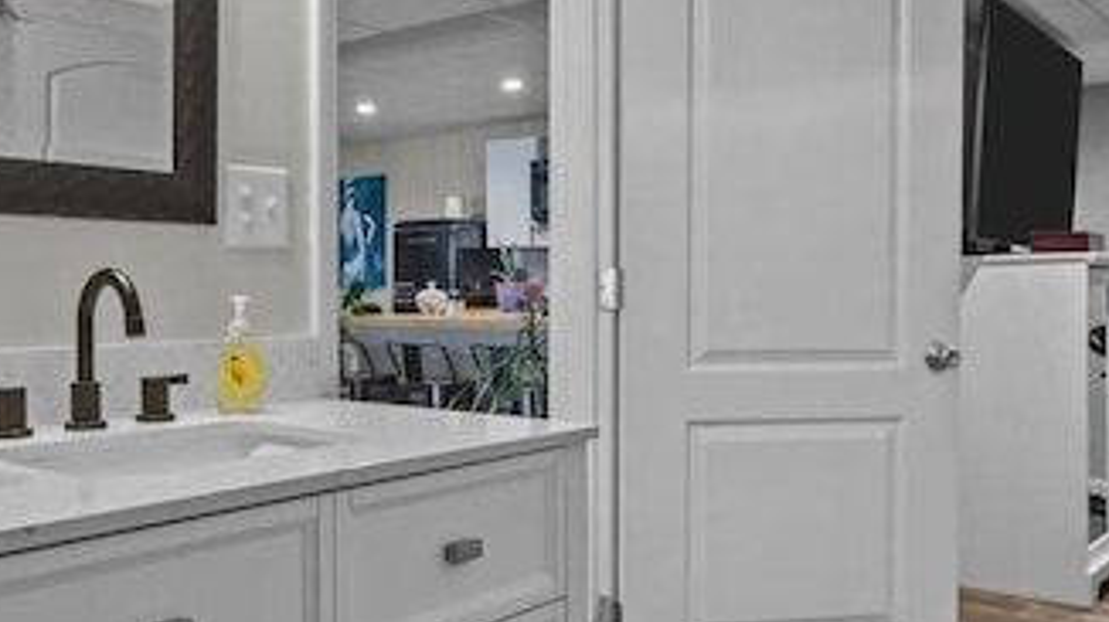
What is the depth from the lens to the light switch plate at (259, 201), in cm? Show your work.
Edge pixels: (255, 165), (255, 249)
True size parallel to the image plane ≈ 13.3 cm
Apparent size = 249 − 165 = 84 px
Focal length ≈ 1160 px
Depth = focal length × true size / apparent size = 1160 × 13.3 / 84 = 183.7 cm
